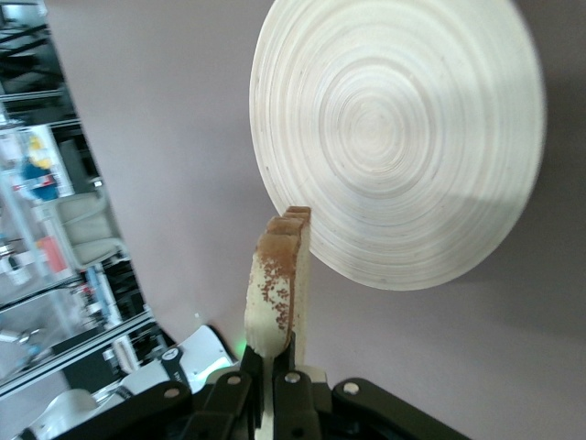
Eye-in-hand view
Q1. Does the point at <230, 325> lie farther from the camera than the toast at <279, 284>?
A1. yes

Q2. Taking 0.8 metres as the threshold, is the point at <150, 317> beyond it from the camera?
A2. yes

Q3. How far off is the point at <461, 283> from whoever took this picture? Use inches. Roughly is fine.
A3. 13 inches

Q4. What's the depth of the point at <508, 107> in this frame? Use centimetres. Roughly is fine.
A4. 23 centimetres

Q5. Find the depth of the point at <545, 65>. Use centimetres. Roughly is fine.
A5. 24 centimetres

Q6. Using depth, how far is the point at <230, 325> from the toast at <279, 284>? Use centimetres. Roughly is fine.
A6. 72 centimetres

